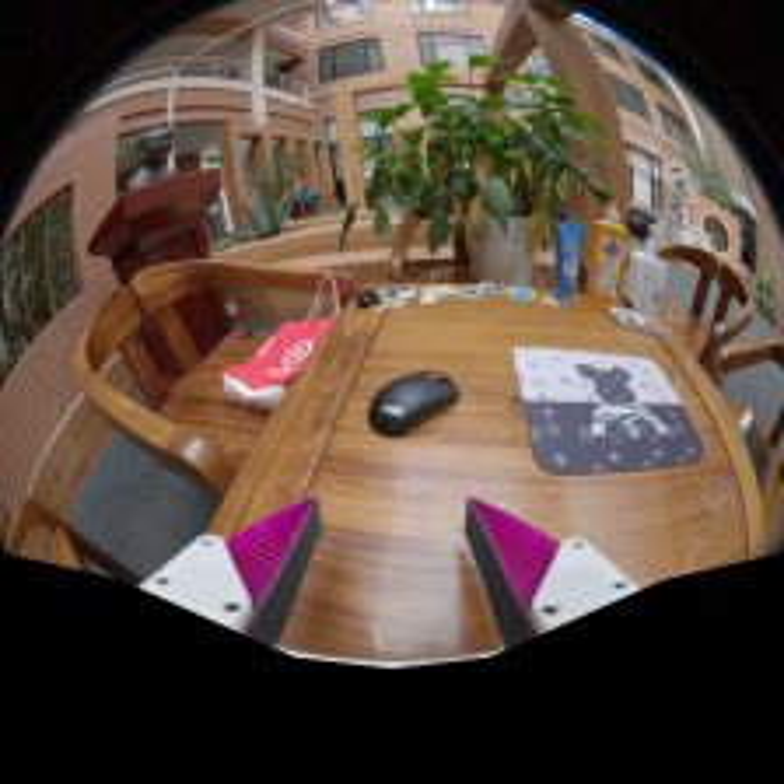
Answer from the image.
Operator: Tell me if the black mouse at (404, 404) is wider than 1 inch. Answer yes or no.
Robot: yes
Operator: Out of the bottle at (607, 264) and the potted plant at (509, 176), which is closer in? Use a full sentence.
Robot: Depth-wise, of the bottle at (607, 264) and the potted plant at (509, 176), the nearer is the bottle.
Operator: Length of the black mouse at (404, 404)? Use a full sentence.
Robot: Measured end to end, the black mouse at (404, 404) is approximately 3.6 inches.
